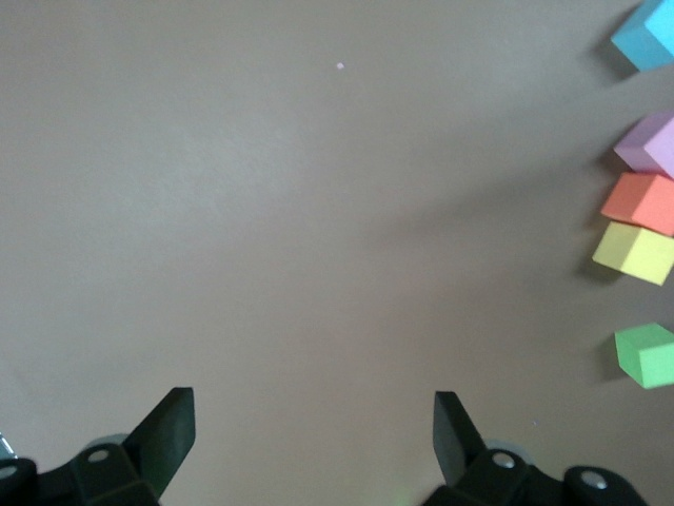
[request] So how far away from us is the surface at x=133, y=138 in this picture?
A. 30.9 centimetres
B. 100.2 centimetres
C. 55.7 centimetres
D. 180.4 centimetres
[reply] C
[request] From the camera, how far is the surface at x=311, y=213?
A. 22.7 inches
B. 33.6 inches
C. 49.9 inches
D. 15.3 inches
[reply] A
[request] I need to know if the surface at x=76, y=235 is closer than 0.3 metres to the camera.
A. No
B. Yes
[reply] A
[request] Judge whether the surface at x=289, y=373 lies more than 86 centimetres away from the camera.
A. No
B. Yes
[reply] A
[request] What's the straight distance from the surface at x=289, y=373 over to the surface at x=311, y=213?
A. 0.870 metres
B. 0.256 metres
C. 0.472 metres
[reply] B
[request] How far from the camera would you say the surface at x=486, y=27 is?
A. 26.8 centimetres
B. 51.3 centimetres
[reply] B
